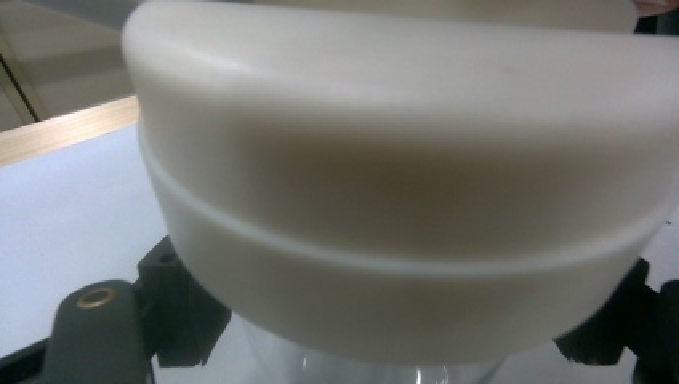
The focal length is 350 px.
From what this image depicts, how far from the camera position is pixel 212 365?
0.123 metres

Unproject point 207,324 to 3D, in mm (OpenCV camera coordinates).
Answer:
(-29, 29, 76)

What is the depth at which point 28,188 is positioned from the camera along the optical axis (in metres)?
0.191

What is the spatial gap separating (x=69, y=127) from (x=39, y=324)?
8.65 inches

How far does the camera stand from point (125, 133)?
9.46 inches

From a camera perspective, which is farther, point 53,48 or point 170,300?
point 53,48

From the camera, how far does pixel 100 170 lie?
20.7 centimetres

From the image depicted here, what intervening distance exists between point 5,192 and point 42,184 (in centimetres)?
1.6

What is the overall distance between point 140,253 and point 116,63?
1299mm

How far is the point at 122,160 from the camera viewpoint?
0.216 meters

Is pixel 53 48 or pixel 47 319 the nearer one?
pixel 47 319

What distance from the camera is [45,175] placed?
0.660 ft

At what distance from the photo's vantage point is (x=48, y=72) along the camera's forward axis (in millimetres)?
1060

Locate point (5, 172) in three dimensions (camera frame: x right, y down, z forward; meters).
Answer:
(-0.195, -0.012, 0.201)

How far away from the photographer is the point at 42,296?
0.460 feet

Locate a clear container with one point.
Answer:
(361, 368)

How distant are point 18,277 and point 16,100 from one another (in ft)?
4.122

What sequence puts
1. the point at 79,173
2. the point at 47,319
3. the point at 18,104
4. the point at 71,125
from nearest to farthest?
1. the point at 47,319
2. the point at 79,173
3. the point at 71,125
4. the point at 18,104
